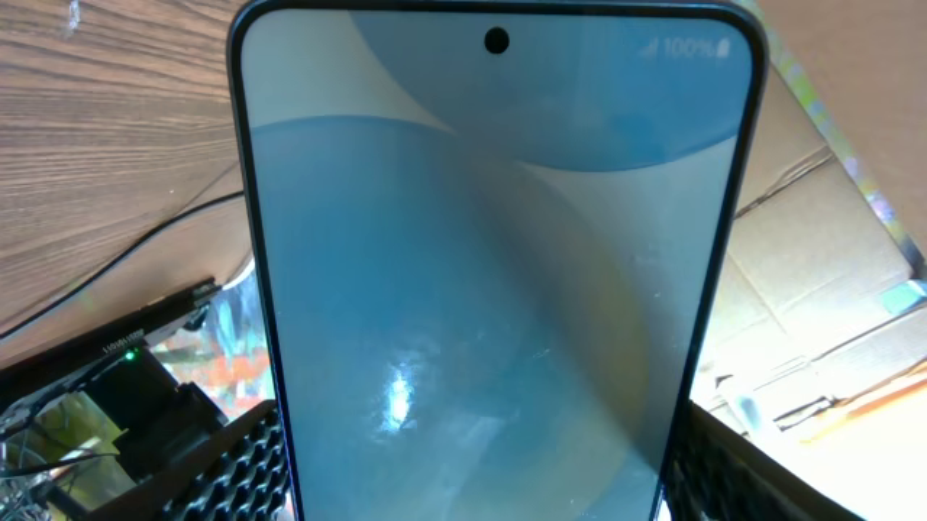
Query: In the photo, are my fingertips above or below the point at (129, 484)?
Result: above
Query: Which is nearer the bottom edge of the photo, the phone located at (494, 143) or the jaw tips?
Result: the jaw tips
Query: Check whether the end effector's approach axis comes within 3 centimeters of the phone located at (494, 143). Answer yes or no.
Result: no
